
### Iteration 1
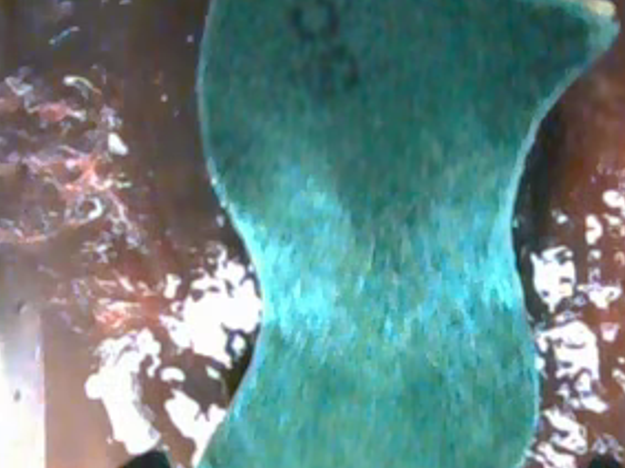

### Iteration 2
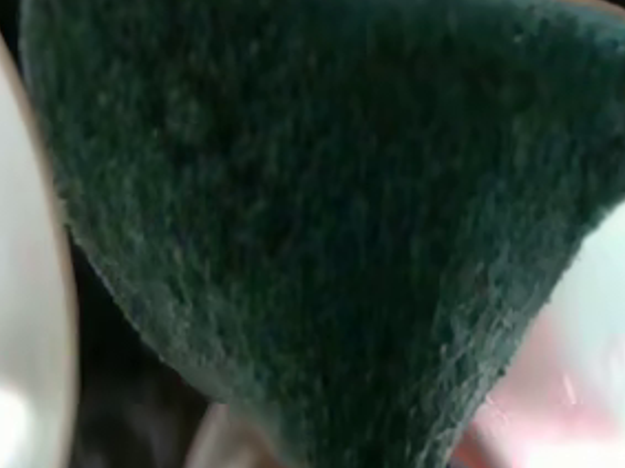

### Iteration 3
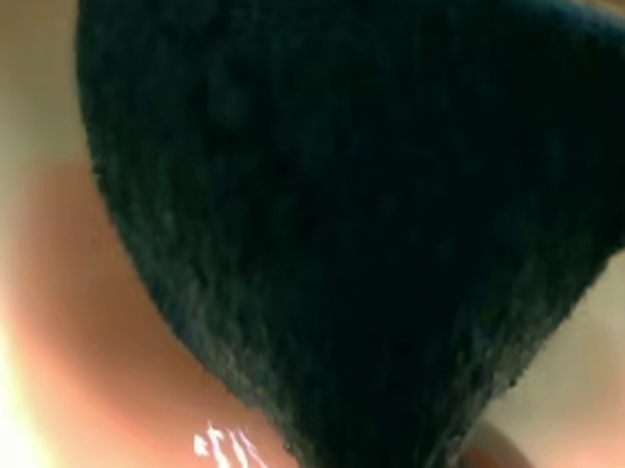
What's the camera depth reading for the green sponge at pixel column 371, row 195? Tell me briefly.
Looks like 6.7 centimeters.

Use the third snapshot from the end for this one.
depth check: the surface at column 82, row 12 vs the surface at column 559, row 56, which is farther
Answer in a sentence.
I think the surface at column 82, row 12.

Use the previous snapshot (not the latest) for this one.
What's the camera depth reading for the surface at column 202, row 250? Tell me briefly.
Maybe 7.6 centimeters.

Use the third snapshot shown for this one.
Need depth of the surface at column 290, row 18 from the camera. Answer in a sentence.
It's roughly 6.7 centimeters from the lens.

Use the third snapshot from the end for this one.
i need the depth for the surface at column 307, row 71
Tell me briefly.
Close to 14.3 centimeters.

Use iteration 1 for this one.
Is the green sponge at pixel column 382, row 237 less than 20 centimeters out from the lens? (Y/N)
Y

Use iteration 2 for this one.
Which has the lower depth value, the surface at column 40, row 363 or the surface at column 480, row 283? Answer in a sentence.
The surface at column 480, row 283 is closer to the camera.

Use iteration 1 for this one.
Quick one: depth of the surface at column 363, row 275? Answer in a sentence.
The surface at column 363, row 275 sits about 15.0 centimeters away.

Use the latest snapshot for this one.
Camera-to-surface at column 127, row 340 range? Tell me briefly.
Close to 10.8 centimeters.

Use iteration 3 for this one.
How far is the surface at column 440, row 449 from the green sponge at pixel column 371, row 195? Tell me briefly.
Around 2.7 centimeters.

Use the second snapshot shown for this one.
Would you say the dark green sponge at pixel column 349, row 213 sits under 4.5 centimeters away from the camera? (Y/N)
N

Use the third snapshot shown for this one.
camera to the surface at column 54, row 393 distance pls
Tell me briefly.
11.0 centimeters from the camera.

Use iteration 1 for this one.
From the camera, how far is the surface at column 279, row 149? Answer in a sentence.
The depth is 14.8 centimeters.

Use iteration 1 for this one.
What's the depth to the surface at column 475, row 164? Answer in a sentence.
I'd estimate 14.1 centimeters.

